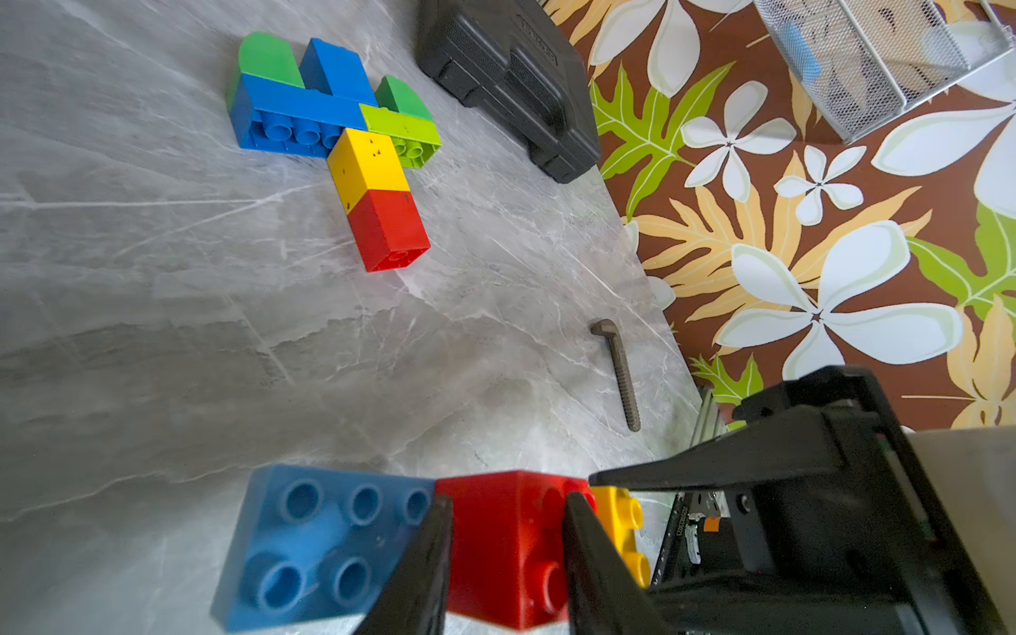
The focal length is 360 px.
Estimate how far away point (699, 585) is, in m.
0.133
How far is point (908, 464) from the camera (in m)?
0.118
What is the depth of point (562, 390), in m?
0.341
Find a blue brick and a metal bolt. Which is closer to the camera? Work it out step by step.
Blue brick: at (326, 525), depth ≈ 8.5 cm
Metal bolt: at (605, 327), depth ≈ 41.7 cm
Depths: 8.5 < 41.7
Answer: blue brick
